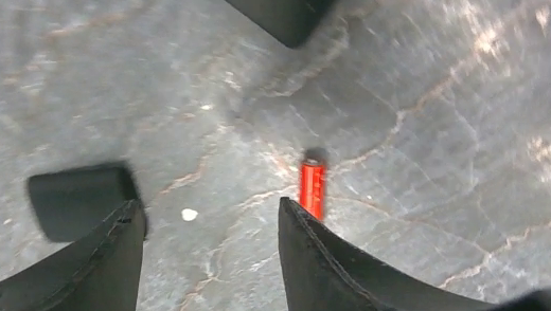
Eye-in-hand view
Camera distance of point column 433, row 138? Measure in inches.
7.2in
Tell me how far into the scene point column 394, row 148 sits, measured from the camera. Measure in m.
0.188m
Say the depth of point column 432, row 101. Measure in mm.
179mm
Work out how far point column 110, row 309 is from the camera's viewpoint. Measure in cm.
9.6cm
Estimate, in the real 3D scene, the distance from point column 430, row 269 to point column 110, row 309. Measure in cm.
14.9cm
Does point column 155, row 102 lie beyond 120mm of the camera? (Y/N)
Y
